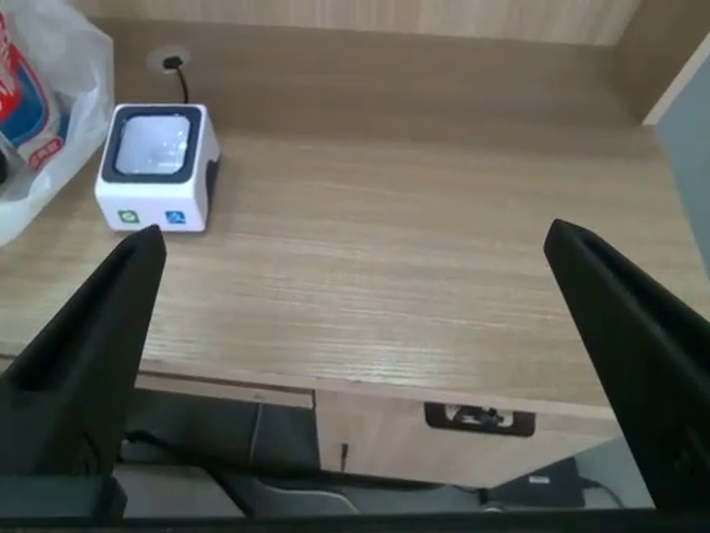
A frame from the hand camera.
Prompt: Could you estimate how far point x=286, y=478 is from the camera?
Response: Estimated at 104.0cm.

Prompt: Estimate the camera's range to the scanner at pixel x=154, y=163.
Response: Roughly 43.5cm.

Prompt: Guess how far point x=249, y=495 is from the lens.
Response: I'd say 101.6cm.

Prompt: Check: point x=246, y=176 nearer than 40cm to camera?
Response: no

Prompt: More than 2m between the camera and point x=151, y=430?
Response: no

